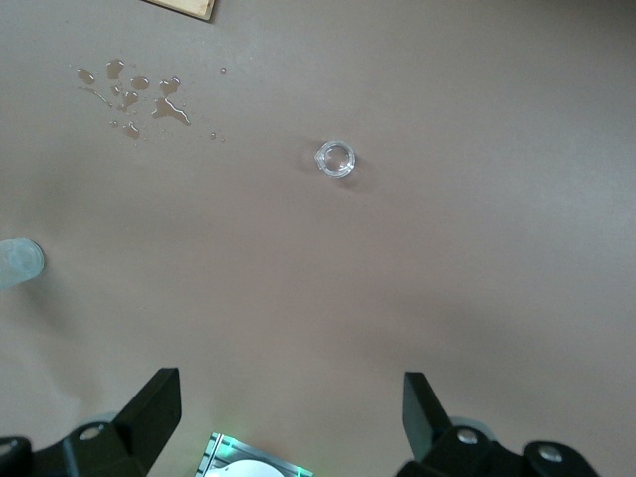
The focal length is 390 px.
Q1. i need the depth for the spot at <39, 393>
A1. Maybe 69.5 cm.

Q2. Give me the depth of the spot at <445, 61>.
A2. Estimated at 52.0 cm.

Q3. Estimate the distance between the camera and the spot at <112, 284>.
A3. Close to 63.8 cm.

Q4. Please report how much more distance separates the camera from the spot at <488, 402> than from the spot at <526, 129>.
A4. Roughly 9.1 cm.

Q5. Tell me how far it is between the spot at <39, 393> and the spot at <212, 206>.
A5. Best guess: 49.0 cm.

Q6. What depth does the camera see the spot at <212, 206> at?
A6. Depth: 59.4 cm.

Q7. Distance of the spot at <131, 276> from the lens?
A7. The spot at <131, 276> sits about 63.2 cm away.

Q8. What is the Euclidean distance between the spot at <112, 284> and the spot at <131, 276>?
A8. About 3.8 cm apart.

